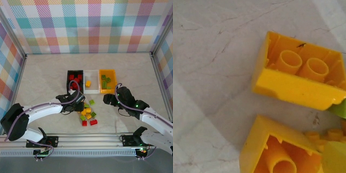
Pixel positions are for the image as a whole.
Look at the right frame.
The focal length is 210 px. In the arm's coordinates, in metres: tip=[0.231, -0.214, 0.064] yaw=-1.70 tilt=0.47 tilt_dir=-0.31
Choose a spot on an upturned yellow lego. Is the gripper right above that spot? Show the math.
Upturned yellow lego: pixel (279, 164)
Going straight down, the gripper lands at: (237, 126)
Error right in the picture: about 0.019 m
Error up in the picture: about -0.012 m
Picture right, in the arm's axes = (cos(yaw), sin(yaw)) = (cos(-1.70), sin(-1.70)) = (-0.129, -0.992)
Picture up, in the arm's axes = (-sin(yaw), cos(yaw)) = (0.992, -0.129)
Move = error right * picture right + error up * picture up = 0.019 * (-0.129, -0.992) + (-0.012) * (0.992, -0.129) = (-0.014, -0.017) m
New position = tip + move = (0.231, -0.214) + (-0.014, -0.017) = (0.217, -0.231) m
Distance to move = sqrt((-0.014)^2 + (-0.017)^2) = 0.022 m
Lined up (within 0.02 m)? 0.022 >= 0.02, so no
